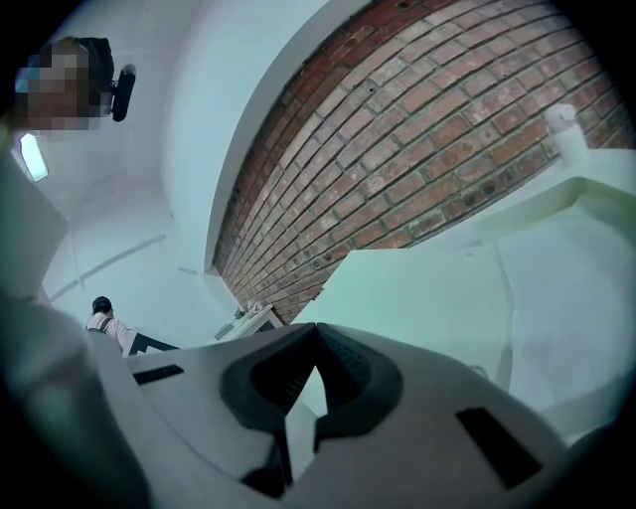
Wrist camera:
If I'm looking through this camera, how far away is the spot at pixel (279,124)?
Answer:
The distance from the camera to the spot at pixel (279,124) is 46.9 cm.
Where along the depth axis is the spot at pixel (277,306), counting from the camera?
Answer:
The depth of the spot at pixel (277,306) is 102.1 cm.
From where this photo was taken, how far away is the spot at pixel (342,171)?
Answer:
The camera sees the spot at pixel (342,171) at a depth of 43.5 cm.
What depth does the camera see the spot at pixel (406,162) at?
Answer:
The camera sees the spot at pixel (406,162) at a depth of 33.0 cm.
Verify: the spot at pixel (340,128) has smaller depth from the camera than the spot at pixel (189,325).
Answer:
Yep
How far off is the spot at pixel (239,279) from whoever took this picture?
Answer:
From where the picture was taken, the spot at pixel (239,279) is about 123.5 cm away.
